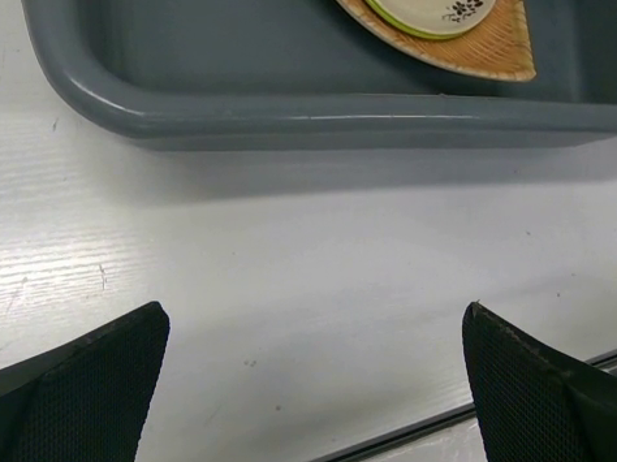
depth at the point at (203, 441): 0.35 meters
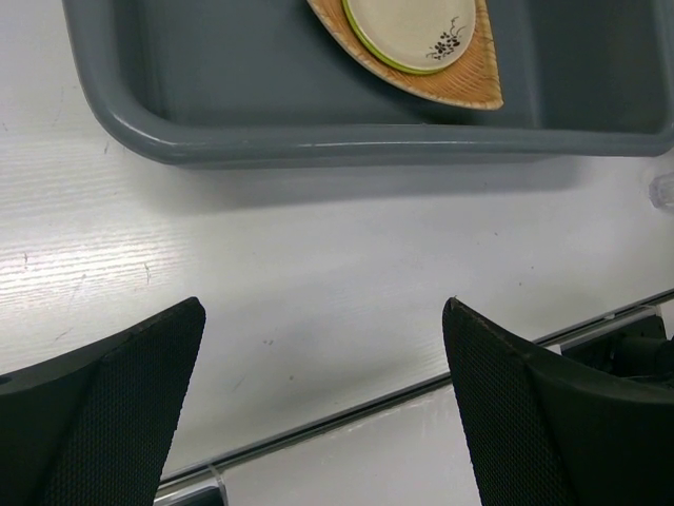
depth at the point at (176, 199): 0.35 meters
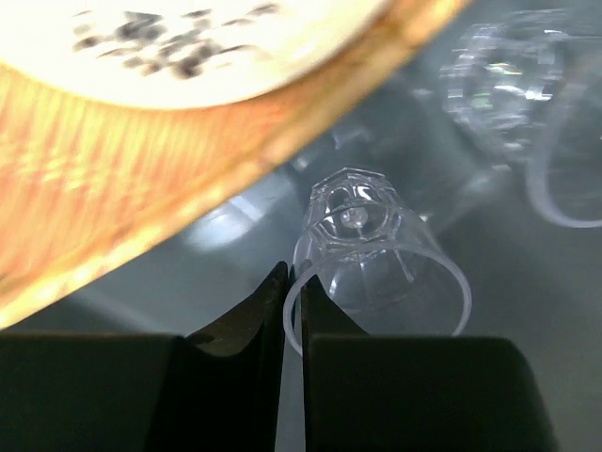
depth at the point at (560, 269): 0.24 meters
